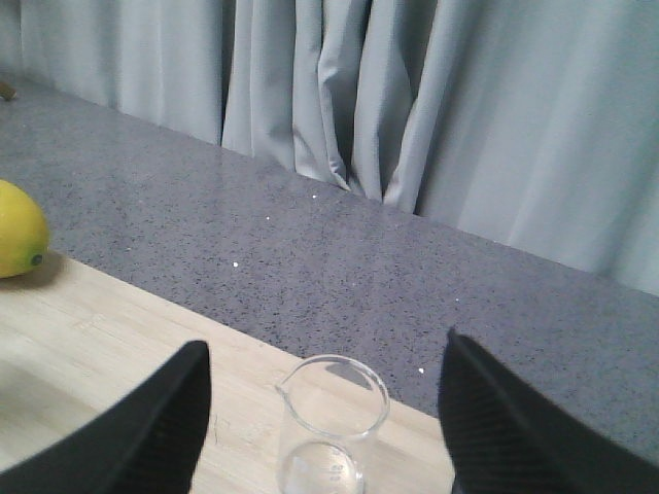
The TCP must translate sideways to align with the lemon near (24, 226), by 20 cm to the left.
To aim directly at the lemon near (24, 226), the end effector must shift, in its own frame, down.
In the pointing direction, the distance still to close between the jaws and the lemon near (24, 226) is 22 cm.
